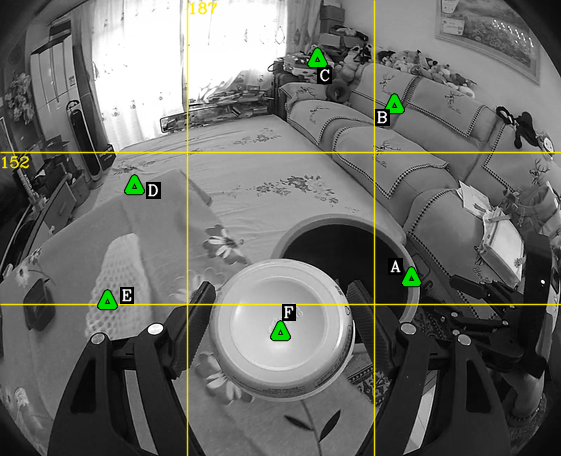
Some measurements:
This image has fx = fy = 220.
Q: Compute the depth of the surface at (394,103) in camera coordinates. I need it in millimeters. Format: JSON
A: {"value_mm": 1349}
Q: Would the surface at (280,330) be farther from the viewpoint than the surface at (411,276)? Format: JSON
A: {"value": false}
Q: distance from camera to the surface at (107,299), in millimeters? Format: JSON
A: {"value_mm": 178}
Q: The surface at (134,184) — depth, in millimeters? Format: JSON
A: {"value_mm": 1258}
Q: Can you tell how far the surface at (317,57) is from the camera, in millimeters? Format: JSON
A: {"value_mm": 1904}
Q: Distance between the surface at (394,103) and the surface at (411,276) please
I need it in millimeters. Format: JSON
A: {"value_mm": 1710}
